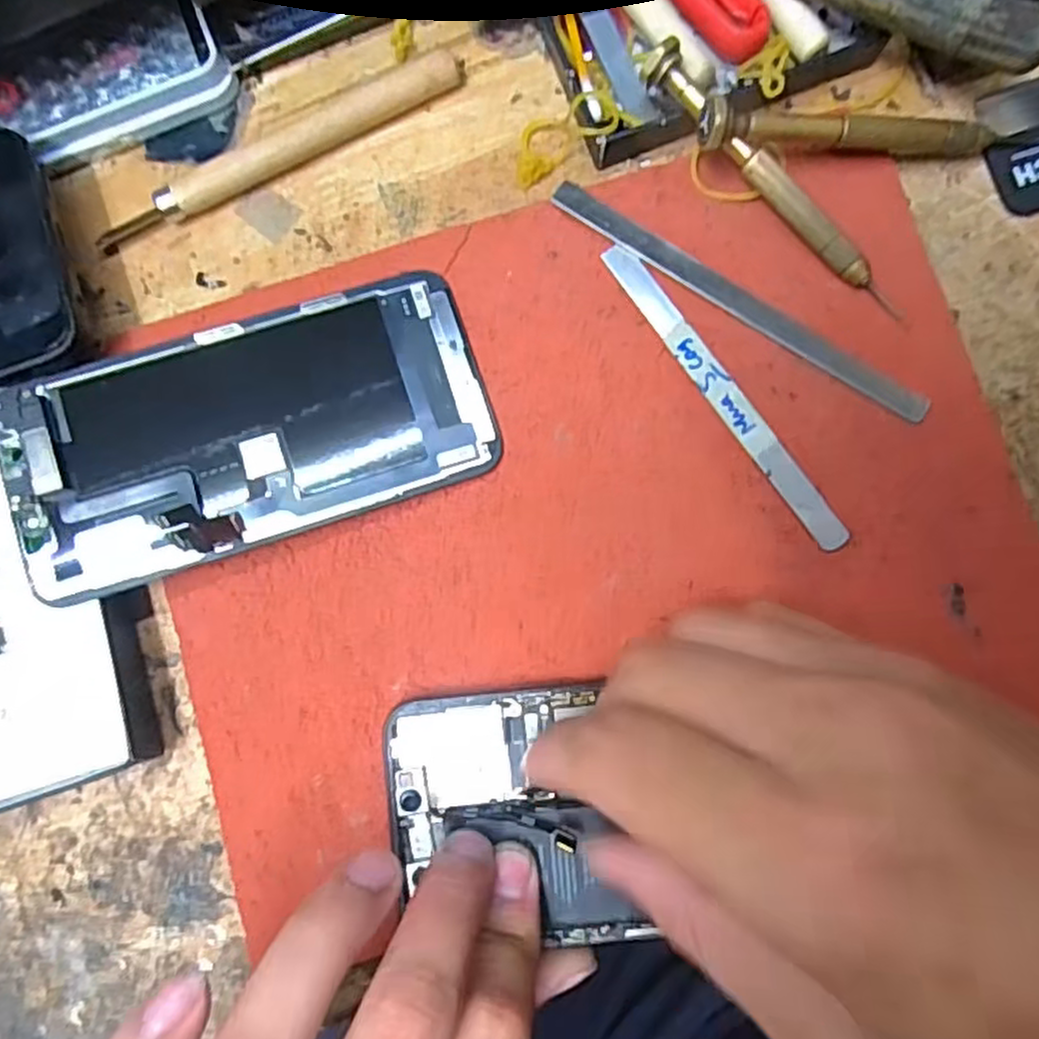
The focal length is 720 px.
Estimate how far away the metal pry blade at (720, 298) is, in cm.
22.0
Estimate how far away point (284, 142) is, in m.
0.227
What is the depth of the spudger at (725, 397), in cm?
21.7
